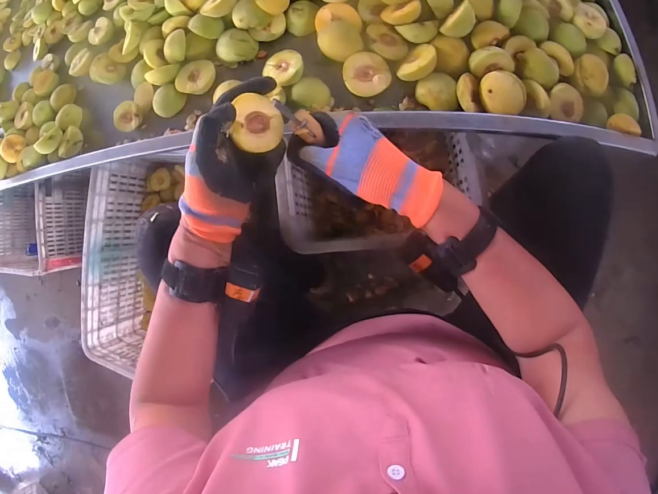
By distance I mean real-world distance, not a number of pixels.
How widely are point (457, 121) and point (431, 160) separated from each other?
38.3 cm

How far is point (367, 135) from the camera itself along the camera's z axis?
29.3 cm

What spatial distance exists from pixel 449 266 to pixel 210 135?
242mm

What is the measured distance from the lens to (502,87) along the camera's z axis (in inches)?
14.05

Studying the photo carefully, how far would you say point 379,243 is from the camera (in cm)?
60.0

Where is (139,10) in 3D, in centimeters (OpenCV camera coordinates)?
(-28.5, -39.8, 41.5)

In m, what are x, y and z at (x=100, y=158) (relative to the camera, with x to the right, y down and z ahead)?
(-0.351, -0.146, 0.450)

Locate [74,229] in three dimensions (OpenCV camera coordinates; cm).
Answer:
(-75.4, -6.1, 84.4)

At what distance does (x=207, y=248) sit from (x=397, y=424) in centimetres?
23.0

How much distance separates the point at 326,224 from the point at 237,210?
482 millimetres

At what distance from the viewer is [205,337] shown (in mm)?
337

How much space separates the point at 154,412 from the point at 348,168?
310 millimetres

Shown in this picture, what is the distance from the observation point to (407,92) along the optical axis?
0.422 meters

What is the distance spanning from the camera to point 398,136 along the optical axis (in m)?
0.754

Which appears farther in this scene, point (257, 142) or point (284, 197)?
point (284, 197)

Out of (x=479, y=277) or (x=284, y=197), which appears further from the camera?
(x=284, y=197)

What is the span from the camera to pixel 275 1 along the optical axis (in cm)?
39.1

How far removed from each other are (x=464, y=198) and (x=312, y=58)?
0.302 m

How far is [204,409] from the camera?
35.2 centimetres

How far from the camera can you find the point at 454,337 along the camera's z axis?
1.237 ft
